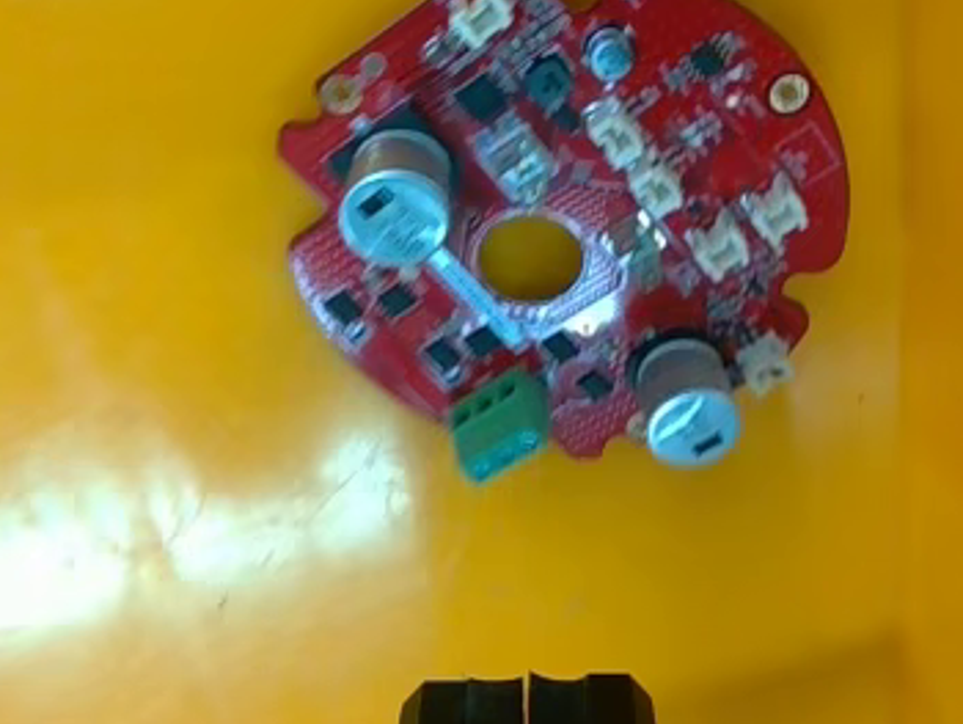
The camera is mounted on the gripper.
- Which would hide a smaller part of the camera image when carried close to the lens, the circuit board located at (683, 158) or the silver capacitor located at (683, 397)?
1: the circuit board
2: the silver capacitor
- 2
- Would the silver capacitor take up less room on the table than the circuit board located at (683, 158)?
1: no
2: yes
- 2
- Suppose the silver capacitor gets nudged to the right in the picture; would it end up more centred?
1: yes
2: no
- 2
